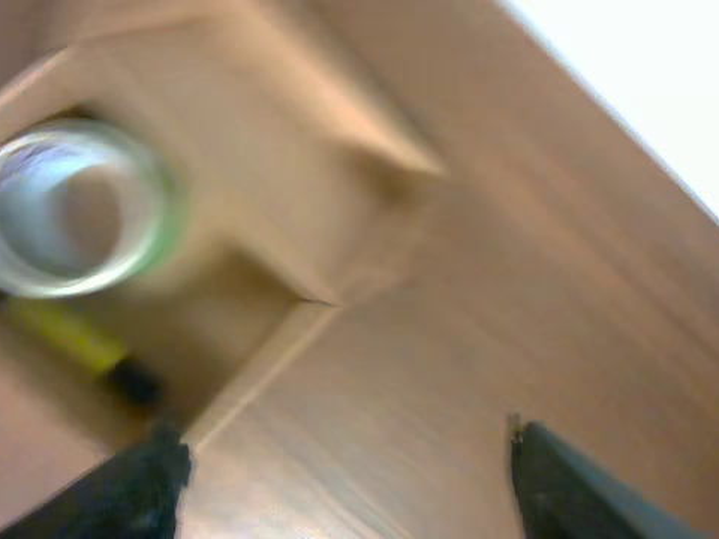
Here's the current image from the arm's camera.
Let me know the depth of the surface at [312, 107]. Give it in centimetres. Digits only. 36.0
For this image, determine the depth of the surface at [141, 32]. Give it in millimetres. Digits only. 291
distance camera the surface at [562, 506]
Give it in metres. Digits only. 0.074
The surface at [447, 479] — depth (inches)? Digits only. 15.3
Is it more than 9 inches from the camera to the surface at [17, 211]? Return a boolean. True
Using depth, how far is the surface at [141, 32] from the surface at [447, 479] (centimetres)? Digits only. 38.5
